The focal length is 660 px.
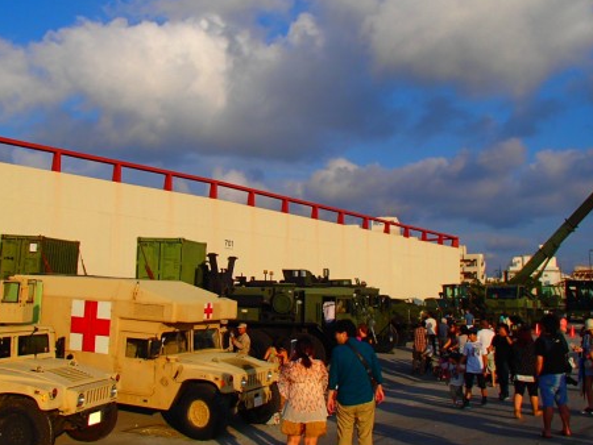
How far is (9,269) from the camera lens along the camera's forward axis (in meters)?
16.4

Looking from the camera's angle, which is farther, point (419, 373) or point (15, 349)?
point (419, 373)

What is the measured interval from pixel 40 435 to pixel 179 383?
8.13 ft

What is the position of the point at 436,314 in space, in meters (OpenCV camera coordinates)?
(5.77, 3.77, 27.23)

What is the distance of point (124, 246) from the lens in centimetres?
2168

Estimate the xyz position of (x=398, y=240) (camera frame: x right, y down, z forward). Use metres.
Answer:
(5.94, 1.04, 38.42)

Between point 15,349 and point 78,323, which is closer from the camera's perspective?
point 15,349

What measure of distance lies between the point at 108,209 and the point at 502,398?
13.7 metres

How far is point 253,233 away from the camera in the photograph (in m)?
27.4

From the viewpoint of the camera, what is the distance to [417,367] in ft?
58.2

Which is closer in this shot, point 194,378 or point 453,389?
point 194,378

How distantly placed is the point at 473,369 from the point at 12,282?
7.76 meters

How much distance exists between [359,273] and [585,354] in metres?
23.4

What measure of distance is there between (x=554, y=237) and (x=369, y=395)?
36676mm

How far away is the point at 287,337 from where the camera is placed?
18.6 meters

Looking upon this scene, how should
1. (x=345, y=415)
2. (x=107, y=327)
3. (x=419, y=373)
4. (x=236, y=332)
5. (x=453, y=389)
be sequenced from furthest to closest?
(x=419, y=373)
(x=236, y=332)
(x=453, y=389)
(x=107, y=327)
(x=345, y=415)

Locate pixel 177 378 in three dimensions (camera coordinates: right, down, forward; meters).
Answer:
(-1.75, 2.30, 9.59)

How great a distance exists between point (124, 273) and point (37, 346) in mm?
12871

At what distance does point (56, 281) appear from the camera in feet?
35.0

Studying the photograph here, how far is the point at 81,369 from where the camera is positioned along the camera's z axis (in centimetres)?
869

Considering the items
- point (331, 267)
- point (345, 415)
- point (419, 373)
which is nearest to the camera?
point (345, 415)

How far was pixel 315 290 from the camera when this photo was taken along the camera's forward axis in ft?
63.5

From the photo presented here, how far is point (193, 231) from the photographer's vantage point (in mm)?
24291
